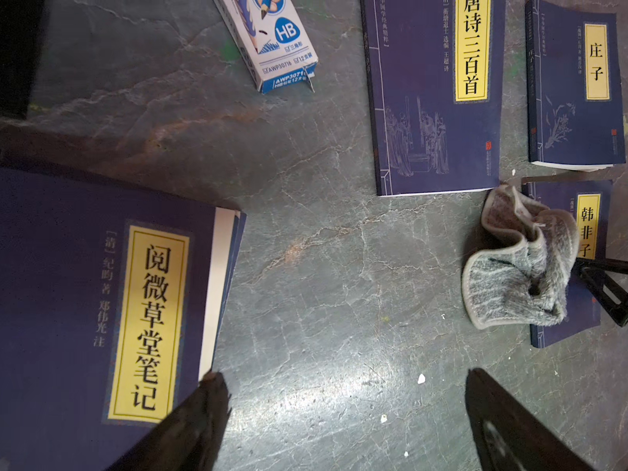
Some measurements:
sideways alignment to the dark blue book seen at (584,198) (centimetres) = 31.1 to the right
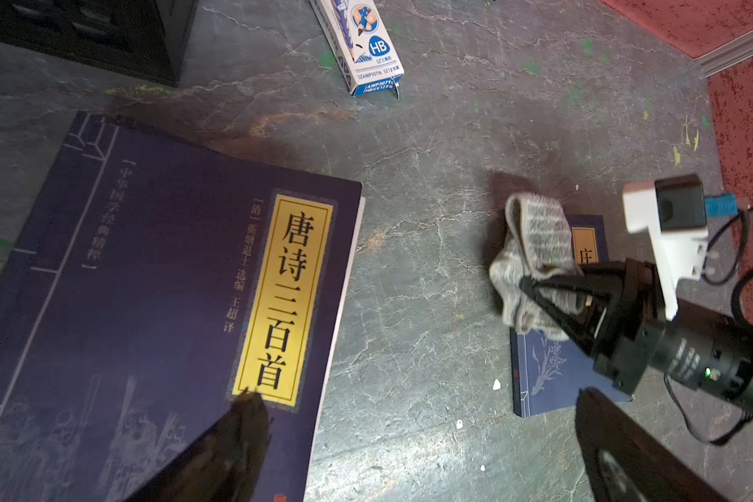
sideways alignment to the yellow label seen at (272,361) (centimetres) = 7.2 to the left
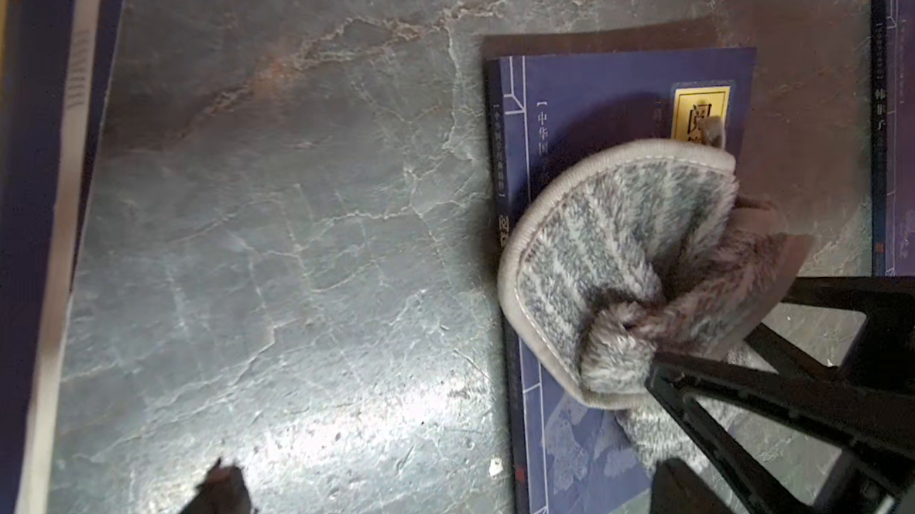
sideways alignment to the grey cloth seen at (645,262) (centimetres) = 8.1 to the right
